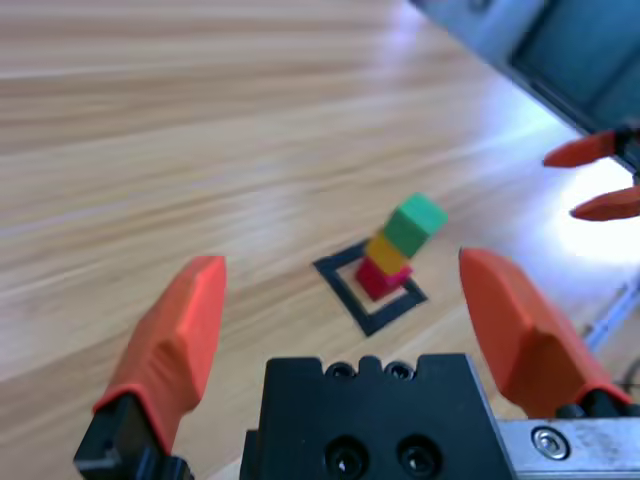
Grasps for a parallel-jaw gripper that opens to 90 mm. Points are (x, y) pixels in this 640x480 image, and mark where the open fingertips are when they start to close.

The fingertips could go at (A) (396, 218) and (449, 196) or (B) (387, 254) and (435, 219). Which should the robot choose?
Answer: B

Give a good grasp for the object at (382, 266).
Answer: [[392, 201], [425, 269]]

